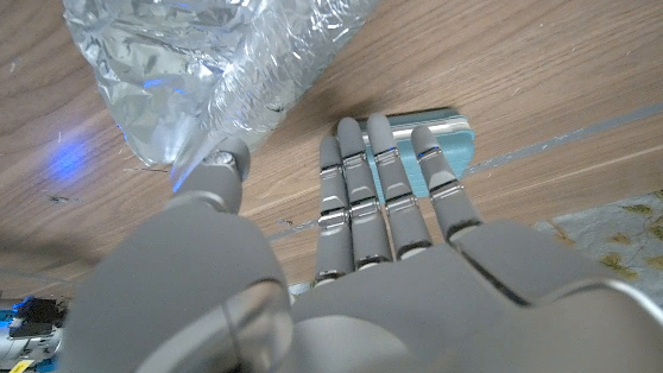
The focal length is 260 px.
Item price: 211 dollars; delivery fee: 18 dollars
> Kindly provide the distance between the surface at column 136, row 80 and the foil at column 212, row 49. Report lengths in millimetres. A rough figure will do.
about 50 mm
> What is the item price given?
The item price is 211 dollars.
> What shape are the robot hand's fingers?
They are long and slender with rounded tips.
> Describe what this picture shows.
A grey robotic hand reaches over a wood-grain surface towards a light blue object, with a crinkled, shiny silver bag or wrapping beside it.
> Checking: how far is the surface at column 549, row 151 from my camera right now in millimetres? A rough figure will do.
about 311 mm
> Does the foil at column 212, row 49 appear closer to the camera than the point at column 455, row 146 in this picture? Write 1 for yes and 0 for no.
1
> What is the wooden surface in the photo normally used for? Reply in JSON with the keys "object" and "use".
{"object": "wooden surface", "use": "holding or supporting things placed on it"}
